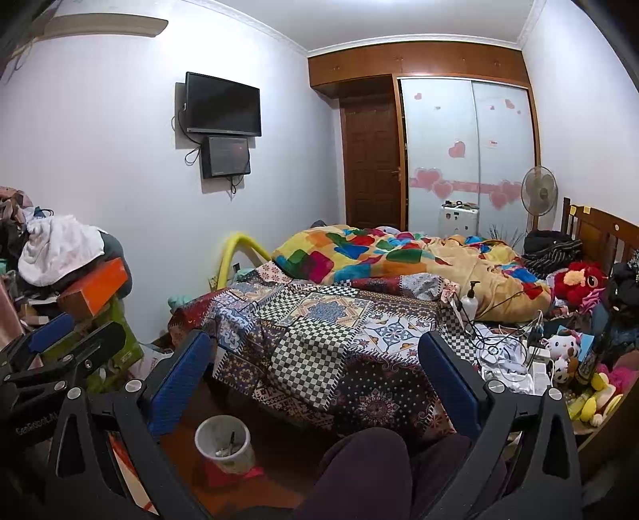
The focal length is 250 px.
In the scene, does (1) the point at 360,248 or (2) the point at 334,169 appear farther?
(2) the point at 334,169

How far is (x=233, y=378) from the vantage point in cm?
66.7

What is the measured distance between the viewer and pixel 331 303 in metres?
0.840

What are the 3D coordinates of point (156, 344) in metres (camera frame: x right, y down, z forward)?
(-0.959, 0.493, 1.248)

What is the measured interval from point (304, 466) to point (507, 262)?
1.433 meters

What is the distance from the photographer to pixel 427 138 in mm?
2062

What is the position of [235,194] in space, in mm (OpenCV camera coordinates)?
(-575, -529, 1742)

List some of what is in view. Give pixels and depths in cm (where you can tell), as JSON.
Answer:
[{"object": "pump bottle", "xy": [471, 302], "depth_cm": 70.8}, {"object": "red stuffed toy", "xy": [579, 280]}]

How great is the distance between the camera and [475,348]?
1.980 feet

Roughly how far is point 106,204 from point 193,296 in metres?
0.835

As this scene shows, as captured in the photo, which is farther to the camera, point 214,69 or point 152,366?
point 214,69

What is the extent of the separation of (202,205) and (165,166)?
0.385m

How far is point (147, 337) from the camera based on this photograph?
3.946 ft

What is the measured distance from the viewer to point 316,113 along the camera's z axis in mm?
2586

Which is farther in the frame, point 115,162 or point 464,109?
point 464,109

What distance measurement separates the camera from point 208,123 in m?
1.296

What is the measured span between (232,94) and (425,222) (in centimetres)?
214.7

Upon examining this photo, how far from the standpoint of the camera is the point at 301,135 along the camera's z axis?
2.398m
